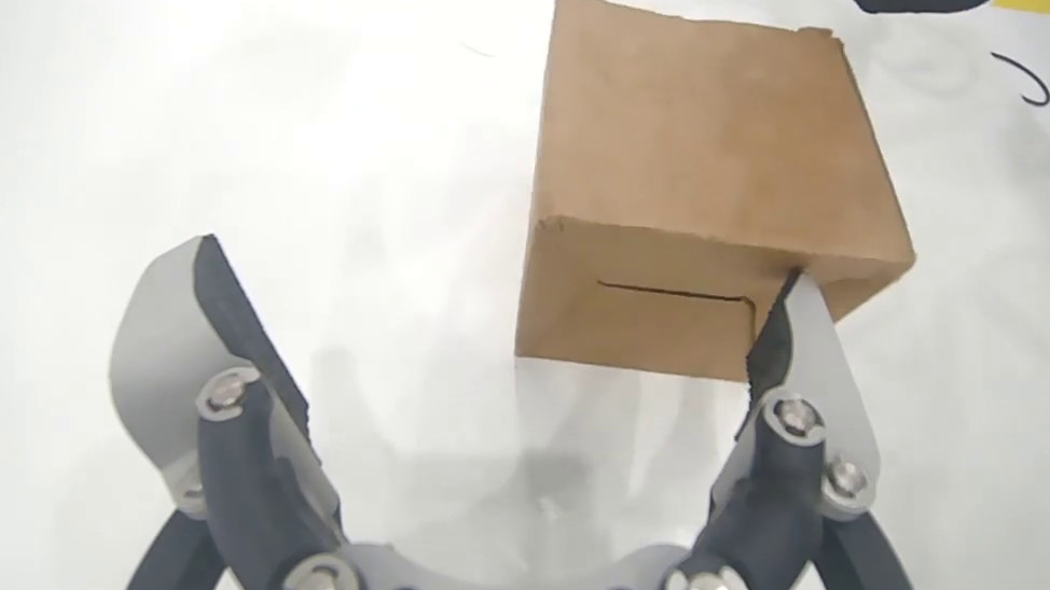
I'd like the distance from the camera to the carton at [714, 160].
111 mm

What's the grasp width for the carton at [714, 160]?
80 mm

